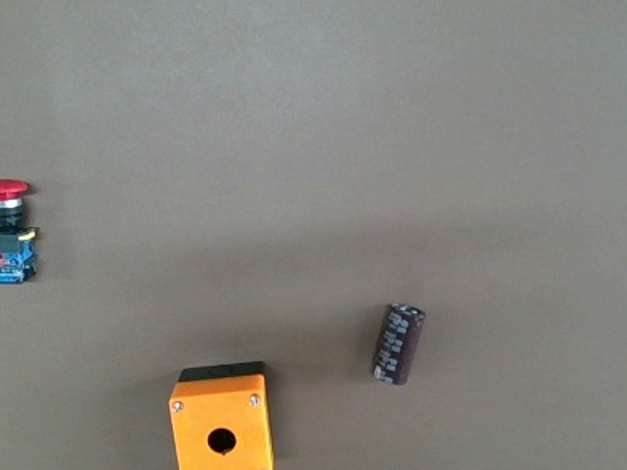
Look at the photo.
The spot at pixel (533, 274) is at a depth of 0.520 meters.
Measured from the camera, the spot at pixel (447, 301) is 0.519 meters away.
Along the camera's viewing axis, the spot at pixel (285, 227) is 0.501 meters out.
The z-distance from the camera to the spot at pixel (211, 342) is 0.515 meters.
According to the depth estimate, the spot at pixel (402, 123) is 0.493 meters from the camera.
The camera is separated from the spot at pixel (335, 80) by 0.484 meters.
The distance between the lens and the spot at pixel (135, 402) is 0.520 meters.
